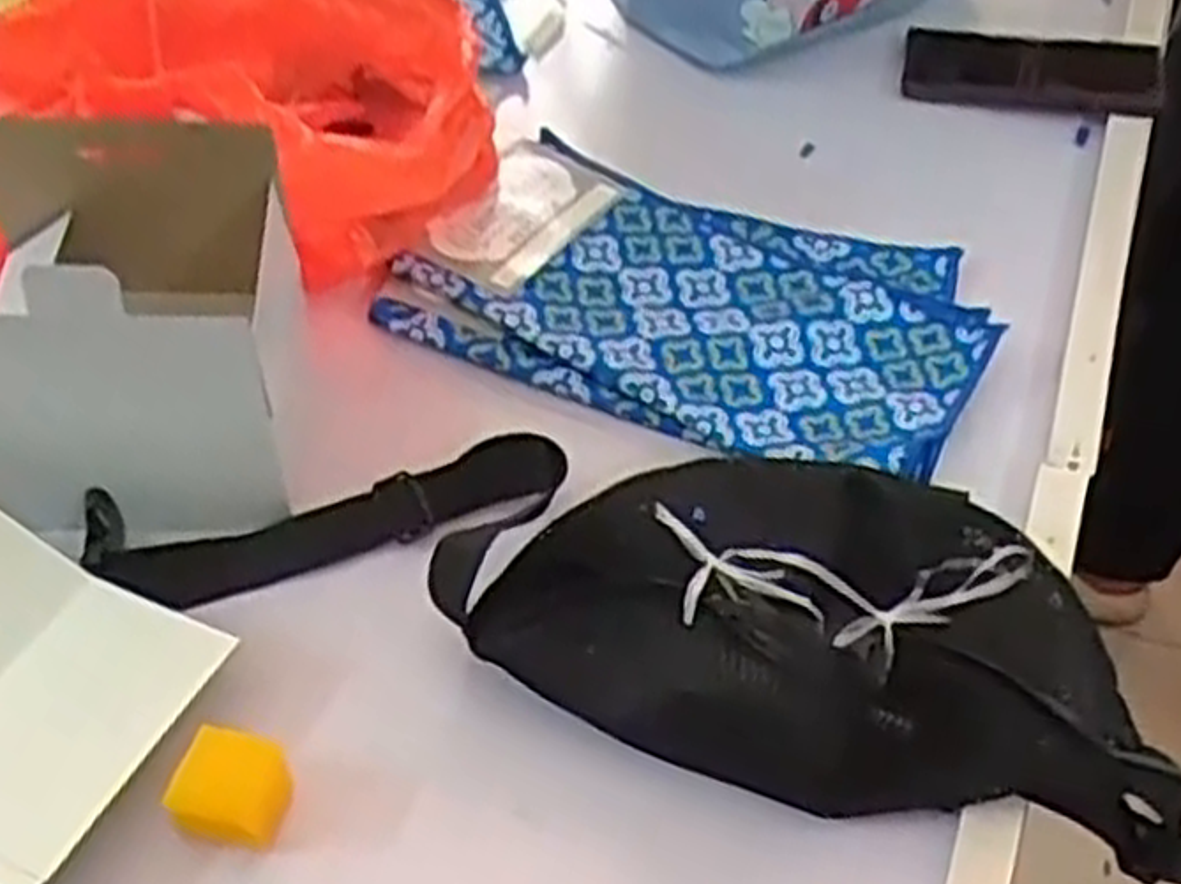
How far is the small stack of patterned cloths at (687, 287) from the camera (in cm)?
71.8
